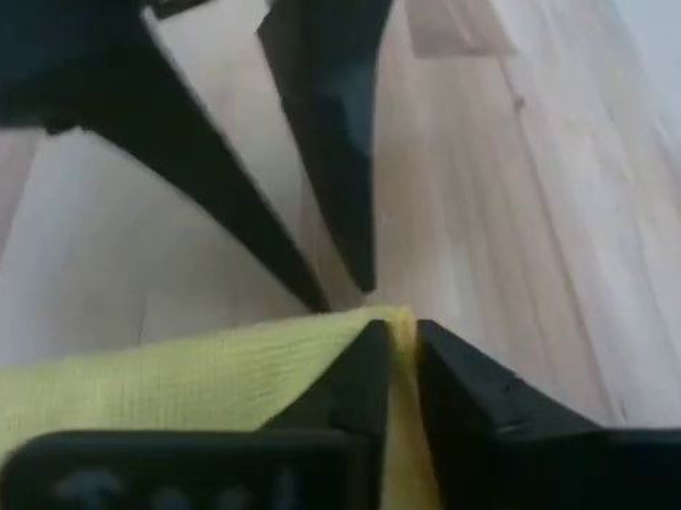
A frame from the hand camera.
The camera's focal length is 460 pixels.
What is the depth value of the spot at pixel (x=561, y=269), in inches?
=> 5.2 inches
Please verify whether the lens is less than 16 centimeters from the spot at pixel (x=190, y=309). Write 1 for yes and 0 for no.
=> 1
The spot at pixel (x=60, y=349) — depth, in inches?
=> 4.8 inches
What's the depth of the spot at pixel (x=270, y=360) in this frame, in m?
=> 0.110 meters
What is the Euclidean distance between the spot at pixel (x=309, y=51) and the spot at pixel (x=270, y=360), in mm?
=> 69 millimeters
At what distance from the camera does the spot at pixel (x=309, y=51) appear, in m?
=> 0.093 meters
